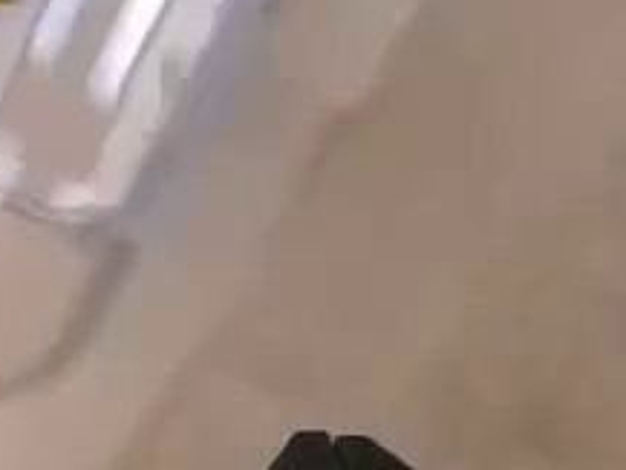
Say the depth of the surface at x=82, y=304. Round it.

30 centimetres or so.

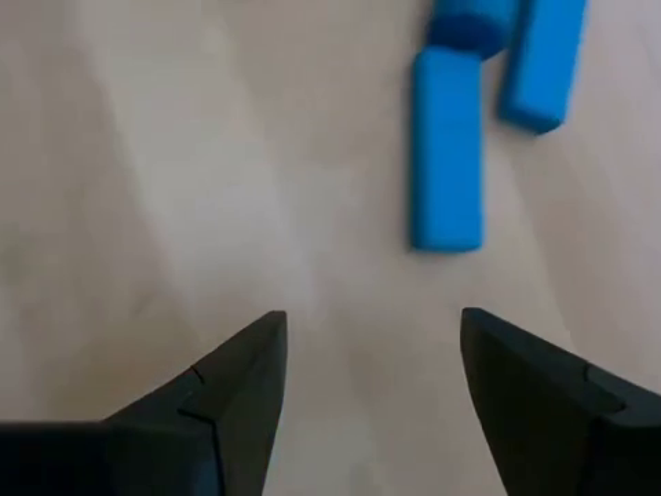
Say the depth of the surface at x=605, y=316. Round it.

19 centimetres or so.

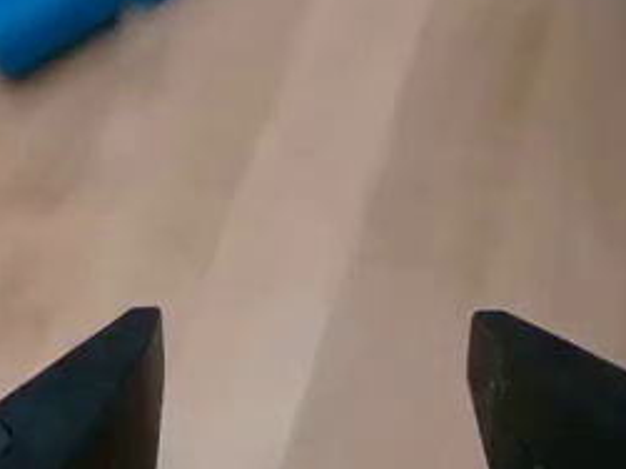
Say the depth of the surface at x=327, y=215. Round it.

30 centimetres or so.

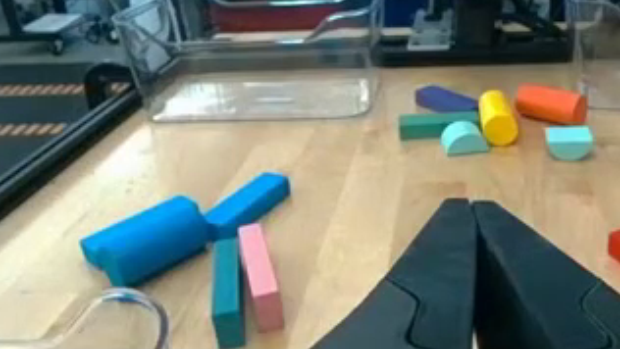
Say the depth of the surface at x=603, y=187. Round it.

42 centimetres or so.

